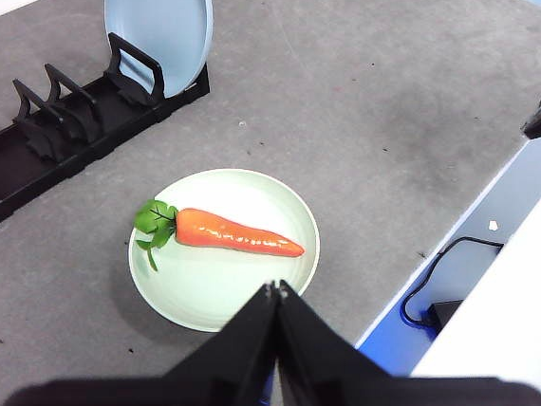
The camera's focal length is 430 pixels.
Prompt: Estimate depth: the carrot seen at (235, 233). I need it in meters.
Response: 0.47 m

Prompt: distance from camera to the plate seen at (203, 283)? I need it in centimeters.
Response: 46 cm

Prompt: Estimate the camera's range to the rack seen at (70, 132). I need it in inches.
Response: 22 in

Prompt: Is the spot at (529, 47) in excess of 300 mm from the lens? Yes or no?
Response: Yes

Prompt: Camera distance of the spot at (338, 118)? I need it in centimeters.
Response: 62 cm

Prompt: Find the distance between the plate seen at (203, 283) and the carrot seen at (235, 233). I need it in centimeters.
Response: 6 cm

